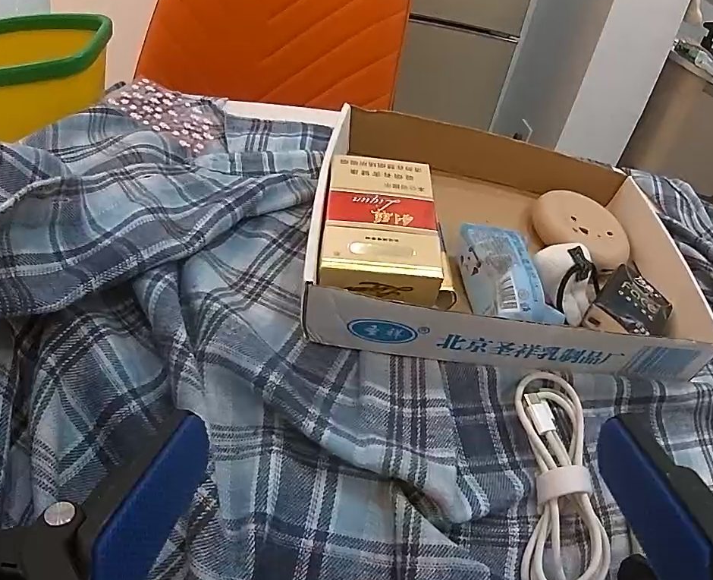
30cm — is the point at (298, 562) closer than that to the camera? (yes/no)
Yes.

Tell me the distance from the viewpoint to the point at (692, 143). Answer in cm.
112.9

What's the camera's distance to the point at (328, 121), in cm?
39.1

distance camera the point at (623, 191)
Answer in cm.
33.0

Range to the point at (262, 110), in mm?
391

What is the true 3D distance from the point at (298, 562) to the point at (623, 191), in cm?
34.9

